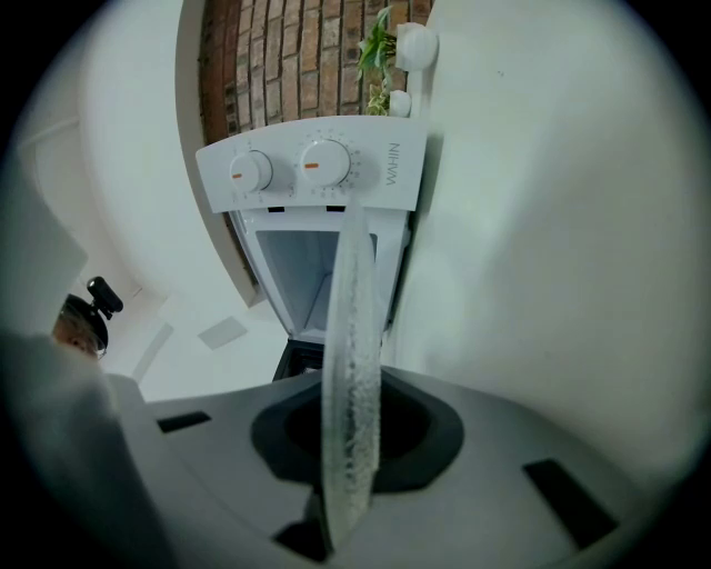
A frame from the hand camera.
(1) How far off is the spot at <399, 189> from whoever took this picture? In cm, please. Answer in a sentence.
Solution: In this image, the depth of the spot at <399, 189> is roughly 14.5 cm.
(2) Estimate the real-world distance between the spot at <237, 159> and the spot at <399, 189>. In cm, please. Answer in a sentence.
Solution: A string stretched from the spot at <237, 159> to the spot at <399, 189> would measure 15.7 cm.
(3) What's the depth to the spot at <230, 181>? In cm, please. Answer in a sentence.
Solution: The depth of the spot at <230, 181> is 13.8 cm.
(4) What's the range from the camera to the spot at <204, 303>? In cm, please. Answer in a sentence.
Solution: Relative to the camera, the spot at <204, 303> sits at a depth of 69.5 cm.
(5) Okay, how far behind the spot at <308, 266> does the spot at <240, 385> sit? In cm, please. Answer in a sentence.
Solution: The spot at <240, 385> is farther from the camera than the spot at <308, 266> by 15.8 cm.
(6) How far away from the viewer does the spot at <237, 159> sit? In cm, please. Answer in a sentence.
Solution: The distance between the lens and the spot at <237, 159> is 11.3 cm.
